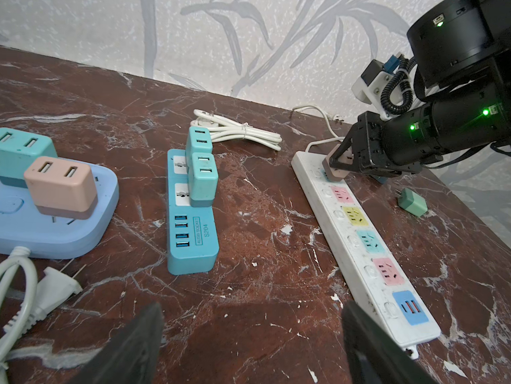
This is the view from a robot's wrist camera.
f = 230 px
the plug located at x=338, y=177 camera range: 15 inches
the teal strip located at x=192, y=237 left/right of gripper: left
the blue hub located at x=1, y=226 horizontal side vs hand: left
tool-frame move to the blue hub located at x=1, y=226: left 8 inches; down 1 inch; forward 4 inches
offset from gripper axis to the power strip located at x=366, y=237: right 7 inches; down 5 inches
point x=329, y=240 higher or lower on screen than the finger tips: higher
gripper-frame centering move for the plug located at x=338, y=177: right 6 inches; down 3 inches
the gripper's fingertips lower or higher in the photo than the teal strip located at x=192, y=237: lower
